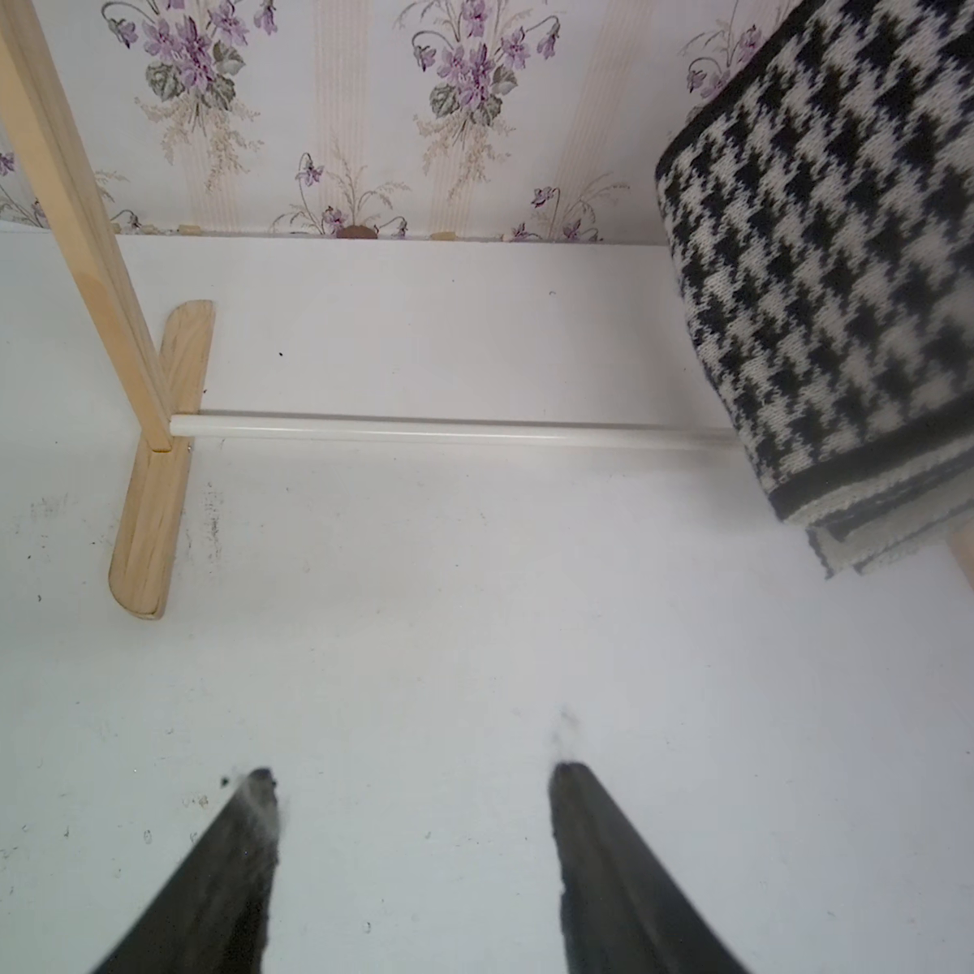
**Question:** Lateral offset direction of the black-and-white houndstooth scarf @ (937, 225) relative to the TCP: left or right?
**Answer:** right

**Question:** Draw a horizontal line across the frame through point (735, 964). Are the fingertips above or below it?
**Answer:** above

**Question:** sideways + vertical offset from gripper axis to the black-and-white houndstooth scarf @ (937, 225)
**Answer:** 20.7 centimetres right; 7.5 centimetres up

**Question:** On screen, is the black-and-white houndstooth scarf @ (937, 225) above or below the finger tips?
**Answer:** above

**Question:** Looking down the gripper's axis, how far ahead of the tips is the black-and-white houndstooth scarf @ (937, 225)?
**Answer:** about 17.6 centimetres

